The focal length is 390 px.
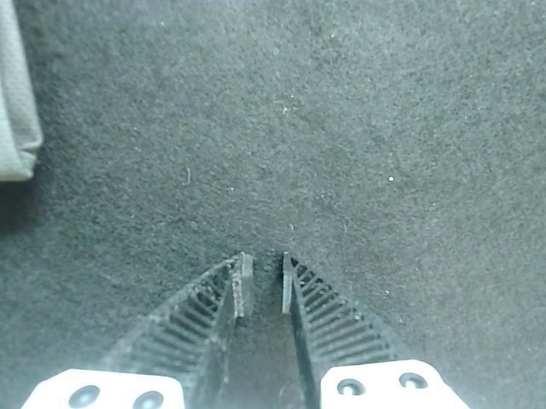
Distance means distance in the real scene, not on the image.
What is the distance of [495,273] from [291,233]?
0.230ft

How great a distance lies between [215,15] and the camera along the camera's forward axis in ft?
0.371

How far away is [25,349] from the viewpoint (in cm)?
12.0

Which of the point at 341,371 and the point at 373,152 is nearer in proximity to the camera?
the point at 341,371

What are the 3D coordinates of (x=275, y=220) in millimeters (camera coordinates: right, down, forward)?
(2, 7, 123)

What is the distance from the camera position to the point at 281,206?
0.401 ft

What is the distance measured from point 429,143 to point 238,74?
0.208 ft

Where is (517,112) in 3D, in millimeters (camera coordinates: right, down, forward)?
(79, -28, 124)

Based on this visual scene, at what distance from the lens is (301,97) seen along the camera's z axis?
0.388ft

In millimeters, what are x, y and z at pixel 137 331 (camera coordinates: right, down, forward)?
(-30, 30, 88)

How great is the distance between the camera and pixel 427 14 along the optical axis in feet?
0.388

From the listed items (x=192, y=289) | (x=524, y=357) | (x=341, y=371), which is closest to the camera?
(x=341, y=371)

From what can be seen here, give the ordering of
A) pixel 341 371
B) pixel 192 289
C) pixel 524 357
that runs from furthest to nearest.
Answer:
1. pixel 524 357
2. pixel 192 289
3. pixel 341 371

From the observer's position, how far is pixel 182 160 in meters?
0.118

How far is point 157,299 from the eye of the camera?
0.123 meters

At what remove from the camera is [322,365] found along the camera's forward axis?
8.2cm

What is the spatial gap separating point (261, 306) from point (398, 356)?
52 millimetres

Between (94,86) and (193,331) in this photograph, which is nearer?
(193,331)

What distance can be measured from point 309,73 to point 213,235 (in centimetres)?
5.8

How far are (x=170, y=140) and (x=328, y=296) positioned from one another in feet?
0.211

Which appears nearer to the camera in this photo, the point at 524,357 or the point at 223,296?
the point at 223,296

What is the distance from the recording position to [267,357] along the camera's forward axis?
0.418 feet

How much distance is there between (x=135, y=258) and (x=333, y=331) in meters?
0.065
